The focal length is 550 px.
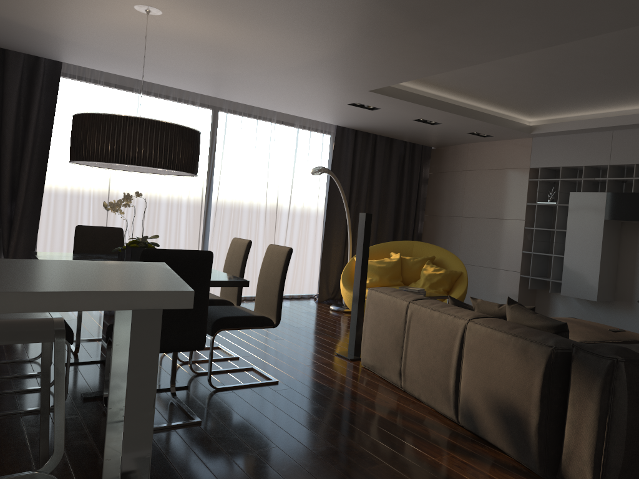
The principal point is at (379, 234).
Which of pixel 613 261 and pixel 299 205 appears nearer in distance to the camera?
pixel 613 261

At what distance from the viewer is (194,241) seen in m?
6.86

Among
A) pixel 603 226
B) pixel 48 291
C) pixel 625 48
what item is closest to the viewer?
pixel 48 291

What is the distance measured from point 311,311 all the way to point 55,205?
10.2ft

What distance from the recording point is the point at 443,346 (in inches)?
136

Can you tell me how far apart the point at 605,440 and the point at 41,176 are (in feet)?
18.5

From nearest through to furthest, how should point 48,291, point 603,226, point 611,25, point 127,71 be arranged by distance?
point 48,291, point 611,25, point 127,71, point 603,226

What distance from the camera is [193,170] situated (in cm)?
373

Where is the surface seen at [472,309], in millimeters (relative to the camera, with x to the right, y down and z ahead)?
(646, 531, 3851)

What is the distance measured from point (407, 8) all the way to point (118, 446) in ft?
9.07

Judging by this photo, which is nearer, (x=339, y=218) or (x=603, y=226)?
(x=603, y=226)

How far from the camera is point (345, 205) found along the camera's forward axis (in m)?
7.00

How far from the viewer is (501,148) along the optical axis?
770 centimetres

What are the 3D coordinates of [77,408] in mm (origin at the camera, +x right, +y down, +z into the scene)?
(-1714, 988, 3112)

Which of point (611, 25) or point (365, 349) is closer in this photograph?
point (611, 25)

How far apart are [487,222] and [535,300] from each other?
1.27 meters

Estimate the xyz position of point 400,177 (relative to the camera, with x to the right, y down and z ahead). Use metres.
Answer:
(0.34, -0.91, 8.78)

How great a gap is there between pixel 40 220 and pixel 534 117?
5.78m

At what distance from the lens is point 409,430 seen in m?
3.20

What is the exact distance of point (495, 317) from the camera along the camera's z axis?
3.37 m

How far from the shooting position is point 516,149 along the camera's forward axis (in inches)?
295

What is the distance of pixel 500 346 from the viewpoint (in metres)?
2.99

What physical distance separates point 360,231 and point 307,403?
173cm
